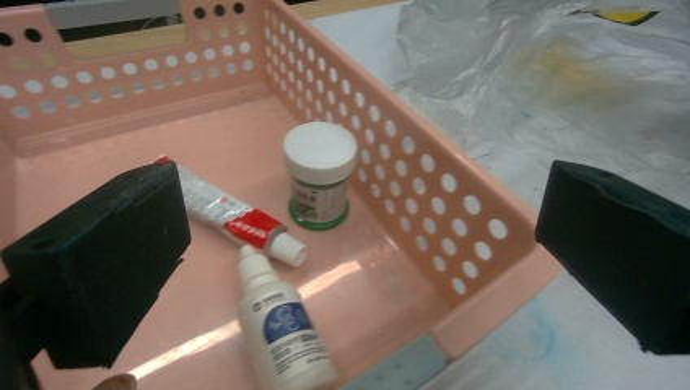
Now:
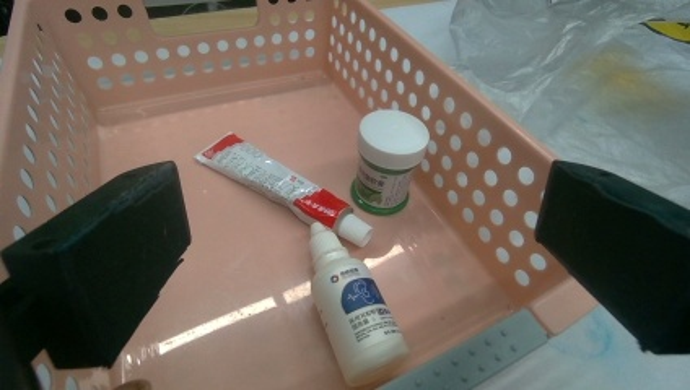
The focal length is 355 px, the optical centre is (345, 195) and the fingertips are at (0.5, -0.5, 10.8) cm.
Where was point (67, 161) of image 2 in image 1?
out of view
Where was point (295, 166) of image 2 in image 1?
[229, 186]
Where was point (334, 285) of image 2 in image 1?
[256, 313]
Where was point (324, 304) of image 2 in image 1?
[248, 334]
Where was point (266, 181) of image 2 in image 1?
[195, 205]
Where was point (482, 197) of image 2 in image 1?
[415, 205]
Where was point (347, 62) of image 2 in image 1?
[283, 74]
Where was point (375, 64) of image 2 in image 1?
[307, 74]
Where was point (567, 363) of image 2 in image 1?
[509, 368]
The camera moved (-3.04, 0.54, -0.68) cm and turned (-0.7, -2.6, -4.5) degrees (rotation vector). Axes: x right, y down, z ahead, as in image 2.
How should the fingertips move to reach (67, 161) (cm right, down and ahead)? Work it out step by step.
In image 1: out of view, so can't triangulate
Estimated depth: about 18.5 cm
Right of the camera: about -14.7 cm
Down from the camera: about -1.8 cm
From the fingertips = (right, down, depth) - fingertips = (-14.7, -1.8, 18.5) - (0.5, -0.5, 10.8) = (-15.2, -1.3, 7.7) cm
Is that point where the fingertips would close? no
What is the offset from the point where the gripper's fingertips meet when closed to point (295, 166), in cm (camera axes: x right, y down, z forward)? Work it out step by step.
In image 1: (229, 186)
Lens distortion: small
With the camera's turn undone = (229, 186) rotated by (0.7, 2.6, 4.5) degrees = (248, 173)
Disparity in x = 248 - 295 = -47 px
Pixels from centre = 248 - 345 = -97 px
Depth = (focal length * move right - pixels from centre * move ahead) / disparity = (355 * (-3.04) - (-97) * (-0.68)) / (-47) = (-1079.2 - 65.96) / (-47) = -1145.16 / (-47) = 24.4 cm
Right of the camera = (x - centre x) * depth / focal length = (295 - 345) * 24.4 / 355 = -3.4 cm
Down from the camera = (y - centre y) * depth / focal length = (166 - 195) * 24.4 / 355 = -2.0 cm
From the fingertips = (right, down, depth) - fingertips = (-3.4, -2.0, 24.4) - (0.5, -0.5, 10.8) = (-3.9, -1.5, 13.6) cm
Is that point where the fingertips would close? no
